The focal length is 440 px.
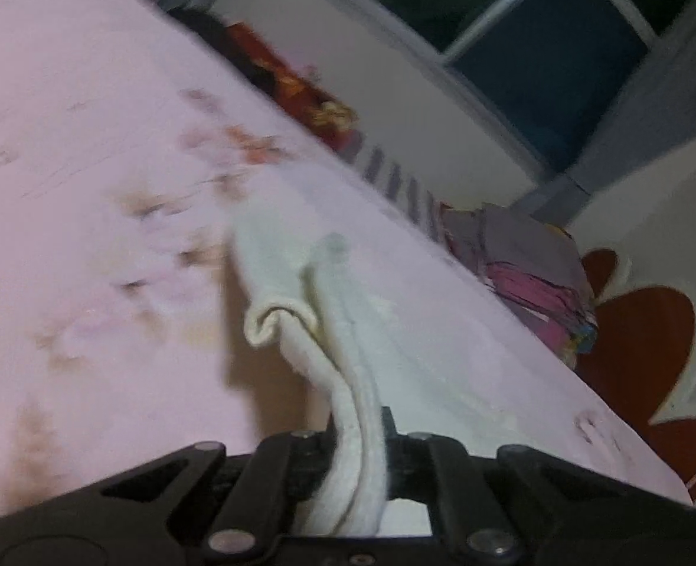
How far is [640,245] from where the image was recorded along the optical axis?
1677 millimetres

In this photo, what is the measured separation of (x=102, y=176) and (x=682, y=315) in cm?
167.8

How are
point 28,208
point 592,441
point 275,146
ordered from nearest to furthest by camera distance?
point 28,208 → point 275,146 → point 592,441

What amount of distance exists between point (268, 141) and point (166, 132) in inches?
5.03

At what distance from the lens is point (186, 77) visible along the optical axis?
0.384m

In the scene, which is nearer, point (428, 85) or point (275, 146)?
point (275, 146)

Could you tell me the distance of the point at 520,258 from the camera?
1.493 meters

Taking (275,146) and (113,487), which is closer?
(113,487)

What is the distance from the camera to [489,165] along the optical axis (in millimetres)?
1851

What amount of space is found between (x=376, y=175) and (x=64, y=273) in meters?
1.448

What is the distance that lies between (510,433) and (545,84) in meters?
1.807

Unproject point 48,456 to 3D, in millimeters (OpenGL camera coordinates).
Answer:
(-112, -61, -126)

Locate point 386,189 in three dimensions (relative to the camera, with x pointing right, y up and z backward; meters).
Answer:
(0.136, 0.331, -1.536)

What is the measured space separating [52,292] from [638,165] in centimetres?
215.1

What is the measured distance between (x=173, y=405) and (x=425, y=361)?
22.6 cm

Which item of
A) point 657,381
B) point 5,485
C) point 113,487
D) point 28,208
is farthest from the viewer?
point 657,381

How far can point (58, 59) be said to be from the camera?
26.3cm

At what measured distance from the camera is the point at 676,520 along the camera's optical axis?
51 millimetres

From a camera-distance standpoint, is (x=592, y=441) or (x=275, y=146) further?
(x=592, y=441)

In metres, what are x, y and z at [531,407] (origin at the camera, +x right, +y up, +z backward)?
(0.206, -0.138, -0.451)

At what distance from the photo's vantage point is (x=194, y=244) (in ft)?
0.865

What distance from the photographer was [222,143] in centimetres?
35.1

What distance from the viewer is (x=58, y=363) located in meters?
0.154
